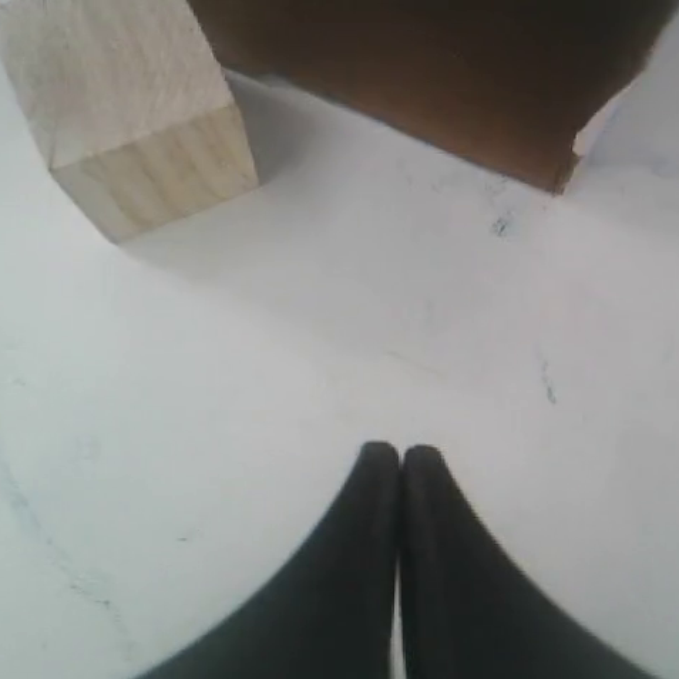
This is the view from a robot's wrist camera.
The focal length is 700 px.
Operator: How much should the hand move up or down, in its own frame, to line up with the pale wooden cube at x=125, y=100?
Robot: 5.7 centimetres up.
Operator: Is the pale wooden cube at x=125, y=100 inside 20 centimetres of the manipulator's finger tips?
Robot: Yep.
